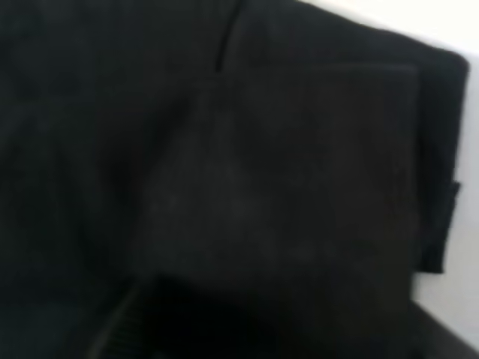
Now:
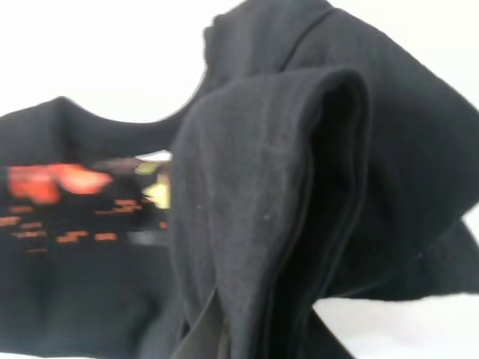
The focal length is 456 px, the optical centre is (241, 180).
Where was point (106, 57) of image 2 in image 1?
out of view
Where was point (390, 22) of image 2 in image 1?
out of view
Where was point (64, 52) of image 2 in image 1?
out of view
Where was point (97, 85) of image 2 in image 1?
out of view
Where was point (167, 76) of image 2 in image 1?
out of view
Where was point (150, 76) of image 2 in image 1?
out of view
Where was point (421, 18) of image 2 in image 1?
out of view
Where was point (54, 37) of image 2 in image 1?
out of view
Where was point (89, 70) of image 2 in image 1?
out of view
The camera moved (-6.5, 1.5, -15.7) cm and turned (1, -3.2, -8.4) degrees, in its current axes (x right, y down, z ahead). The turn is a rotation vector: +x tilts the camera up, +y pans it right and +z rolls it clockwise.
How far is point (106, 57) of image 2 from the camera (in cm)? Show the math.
Match in image 1: out of view, so can't triangulate
Estimated depth ≈ 30.6 cm
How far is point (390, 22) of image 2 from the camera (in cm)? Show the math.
Match in image 1: out of view, so can't triangulate
Estimated depth ≈ 26.5 cm
